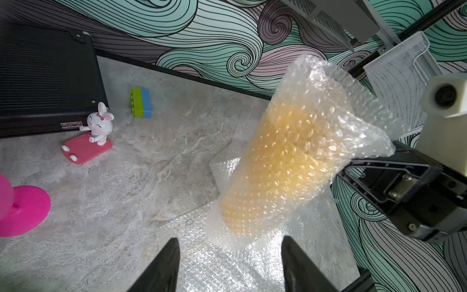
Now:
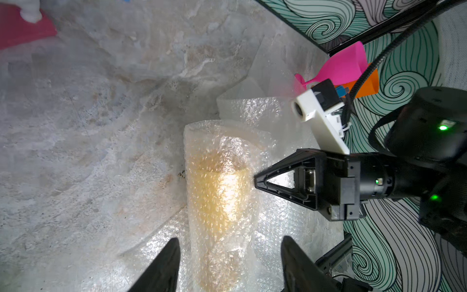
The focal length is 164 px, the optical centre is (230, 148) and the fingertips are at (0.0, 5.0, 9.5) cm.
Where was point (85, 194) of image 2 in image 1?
[123, 243]
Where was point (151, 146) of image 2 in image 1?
[165, 204]
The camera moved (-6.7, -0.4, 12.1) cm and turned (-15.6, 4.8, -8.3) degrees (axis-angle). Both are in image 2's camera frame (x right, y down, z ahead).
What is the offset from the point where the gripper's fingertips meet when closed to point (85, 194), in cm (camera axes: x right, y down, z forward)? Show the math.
In image 1: (123, 243)
Lens distortion: small
Without the rotation = (123, 243) rotated by (15.6, -4.8, 8.3) degrees = (105, 178)
Shift in x = 105 − 85 = 20 px
Pixels from centre = 105 − 230 = -125 px
Depth = (focal length × move right − pixels from centre × move ahead) / shift = (164 × (-6.7) − (-125) × 12.1) / 20 = (-1098.8 − (-1512.5)) / 20 = 413.7 / 20 = 20.7 cm
Right of the camera ≈ -18.4 cm
Down from the camera ≈ 5.5 cm
Offset = (right, down, depth) − fingertips = (-18.4, 5.5, 20.7) − (0.0, 5.0, 9.5) = (-18.4, 0.5, 11.2) cm
Would closing now pinch that exact spot? no
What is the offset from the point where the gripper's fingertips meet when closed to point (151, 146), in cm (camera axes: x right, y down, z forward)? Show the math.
In image 1: (165, 204)
Lens distortion: small
Without the rotation = (165, 204) rotated by (15.6, -4.8, 8.3) degrees = (148, 148)
Shift in x = 148 − 151 = -3 px, too small to triangulate
Estimated depth ≈ 25.9 cm
Right of the camera = (x − centre x) × depth / focal length = (151 − 230) × 25.9 / 164 = -12.5 cm
Down from the camera = (y − centre y) × depth / focal length = (146 − 148) × 25.9 / 164 = -0.3 cm
Offset = (right, down, depth) − fingertips = (-12.5, -0.3, 25.9) − (0.0, 5.0, 9.5) = (-12.5, -5.3, 16.4) cm
Would closing now pinch that exact spot? no
